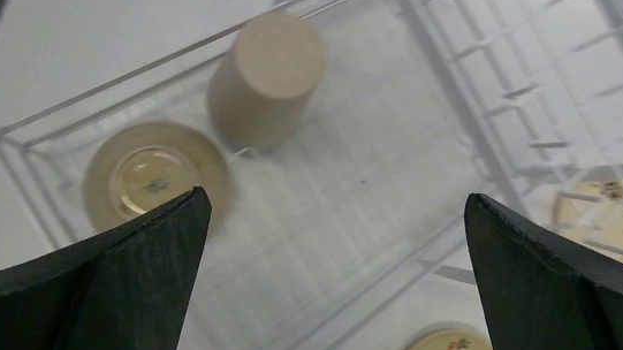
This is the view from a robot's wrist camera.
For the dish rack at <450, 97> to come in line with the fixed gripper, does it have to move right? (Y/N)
N

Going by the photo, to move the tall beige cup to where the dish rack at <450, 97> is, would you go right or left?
Right

